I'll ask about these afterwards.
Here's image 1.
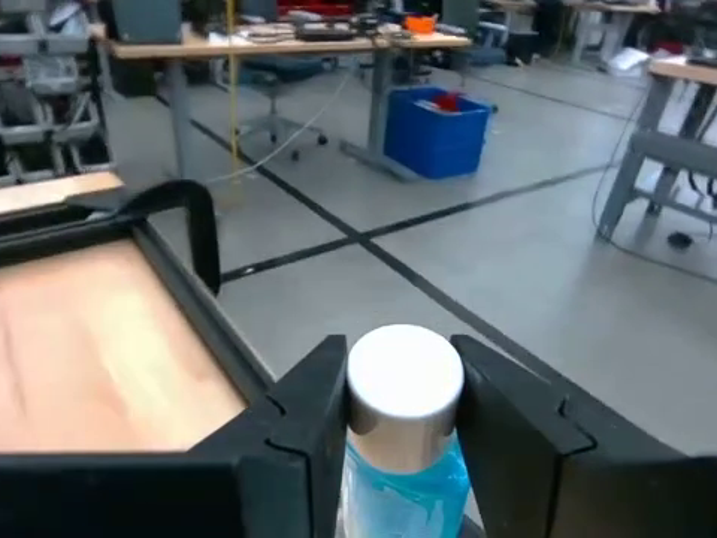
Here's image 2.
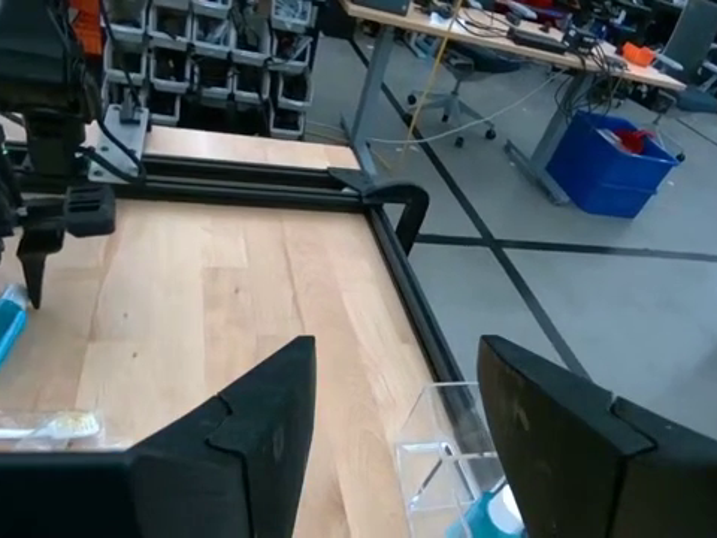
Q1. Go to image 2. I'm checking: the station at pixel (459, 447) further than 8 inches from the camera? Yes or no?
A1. Yes.

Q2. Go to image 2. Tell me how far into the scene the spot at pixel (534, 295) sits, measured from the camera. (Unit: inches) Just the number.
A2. 81.7

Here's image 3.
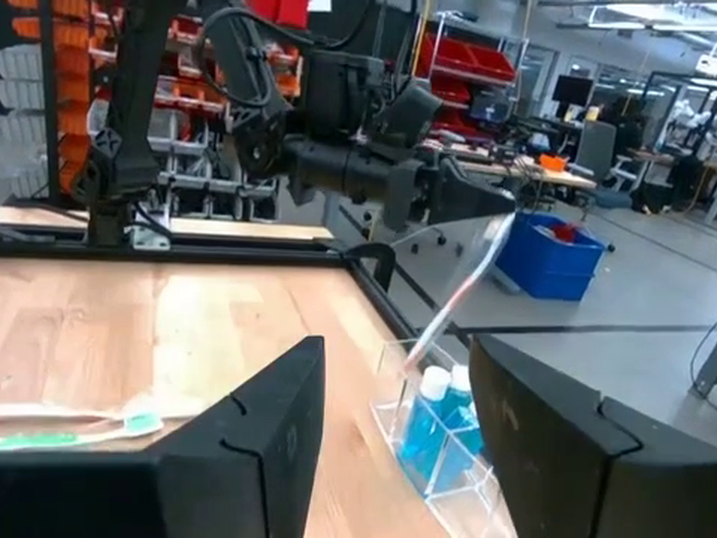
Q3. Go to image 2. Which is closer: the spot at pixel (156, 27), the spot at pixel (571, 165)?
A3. spot at pixel (156, 27)

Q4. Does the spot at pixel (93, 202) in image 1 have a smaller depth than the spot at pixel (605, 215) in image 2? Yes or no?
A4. Yes.

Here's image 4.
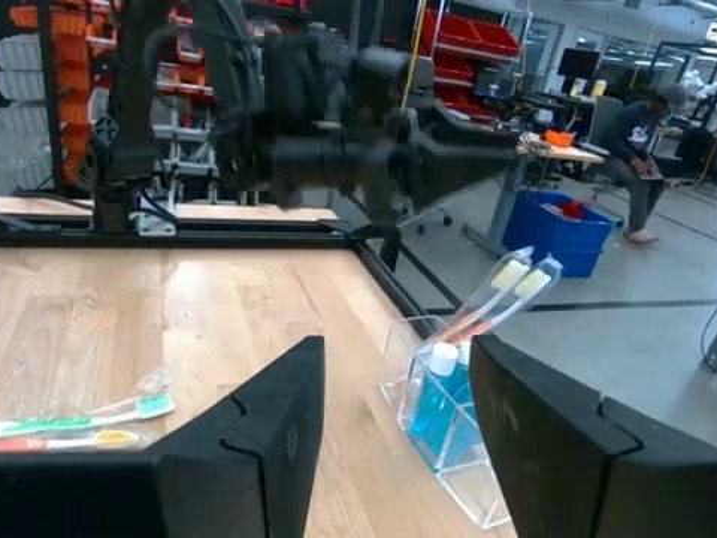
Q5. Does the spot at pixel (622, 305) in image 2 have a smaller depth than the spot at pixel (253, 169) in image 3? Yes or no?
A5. No.

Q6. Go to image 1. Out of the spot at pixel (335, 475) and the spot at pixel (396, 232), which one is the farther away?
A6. spot at pixel (396, 232)

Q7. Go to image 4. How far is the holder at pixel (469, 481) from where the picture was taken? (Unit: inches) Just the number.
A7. 16.2

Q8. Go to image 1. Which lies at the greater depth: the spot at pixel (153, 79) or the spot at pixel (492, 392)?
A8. spot at pixel (153, 79)

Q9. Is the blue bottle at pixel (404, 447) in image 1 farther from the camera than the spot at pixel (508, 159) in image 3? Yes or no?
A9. No.

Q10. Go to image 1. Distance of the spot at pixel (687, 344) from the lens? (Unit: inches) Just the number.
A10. 68.8

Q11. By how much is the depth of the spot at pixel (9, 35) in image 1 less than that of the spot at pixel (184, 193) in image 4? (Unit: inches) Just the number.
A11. 26.9

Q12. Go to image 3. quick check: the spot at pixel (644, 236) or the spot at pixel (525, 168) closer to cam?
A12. spot at pixel (525, 168)

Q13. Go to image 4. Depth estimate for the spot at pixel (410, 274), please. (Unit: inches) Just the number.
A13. 109.1

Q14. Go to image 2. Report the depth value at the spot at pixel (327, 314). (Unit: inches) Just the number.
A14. 19.2

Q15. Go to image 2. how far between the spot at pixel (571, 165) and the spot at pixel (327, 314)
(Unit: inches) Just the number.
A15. 109.9

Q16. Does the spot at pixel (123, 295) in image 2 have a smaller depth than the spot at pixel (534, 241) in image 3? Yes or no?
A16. Yes.

